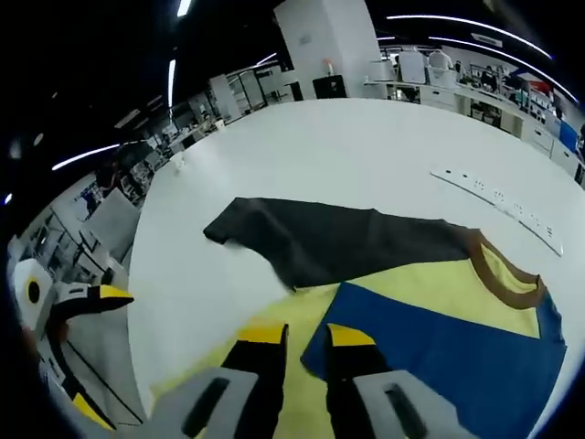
### Which would the camera see as farther away: the spot at column 276, row 304 or the spot at column 461, row 176?
the spot at column 461, row 176

### Which would the camera see as farther away: the spot at column 164, row 169 or the spot at column 208, row 82?
the spot at column 208, row 82

### Which would the camera see as farther away: the spot at column 263, row 94 or the spot at column 242, row 290?
the spot at column 263, row 94

### what is distance of the spot at column 164, row 328 to the camera
19.0 centimeters

